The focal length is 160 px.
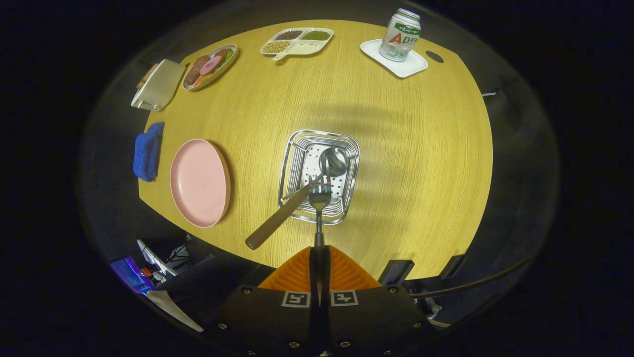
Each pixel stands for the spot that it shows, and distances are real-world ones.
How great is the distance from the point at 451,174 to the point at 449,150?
51 millimetres

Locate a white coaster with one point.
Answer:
(413, 67)

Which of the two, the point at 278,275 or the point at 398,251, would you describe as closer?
the point at 278,275

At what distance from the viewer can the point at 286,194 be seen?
26.7 centimetres

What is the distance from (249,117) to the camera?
26.5cm

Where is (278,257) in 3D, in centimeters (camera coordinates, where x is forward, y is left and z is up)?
(27.5, 8.0, -15.7)

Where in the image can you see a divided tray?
(297, 40)

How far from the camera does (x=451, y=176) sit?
226 millimetres

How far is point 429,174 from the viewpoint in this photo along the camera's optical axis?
0.233 metres

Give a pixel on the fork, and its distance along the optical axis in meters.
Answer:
(320, 198), 0.157 meters

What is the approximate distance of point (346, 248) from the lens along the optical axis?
0.843 feet

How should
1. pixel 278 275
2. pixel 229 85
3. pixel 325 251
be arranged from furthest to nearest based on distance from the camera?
pixel 229 85, pixel 325 251, pixel 278 275

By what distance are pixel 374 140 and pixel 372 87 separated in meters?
0.123

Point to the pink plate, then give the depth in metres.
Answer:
(198,181), 0.284 metres

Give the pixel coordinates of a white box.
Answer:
[158, 84]

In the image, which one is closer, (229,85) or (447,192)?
(447,192)

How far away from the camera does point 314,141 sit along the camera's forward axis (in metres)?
0.248

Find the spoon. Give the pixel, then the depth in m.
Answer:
(335, 160), 0.236 m

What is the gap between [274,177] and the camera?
0.873ft

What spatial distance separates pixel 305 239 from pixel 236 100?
1.140ft

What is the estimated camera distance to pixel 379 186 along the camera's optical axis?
0.805 ft

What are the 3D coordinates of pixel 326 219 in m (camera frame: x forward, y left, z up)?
(0.262, -0.009, -0.065)

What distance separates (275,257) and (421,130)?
379 millimetres
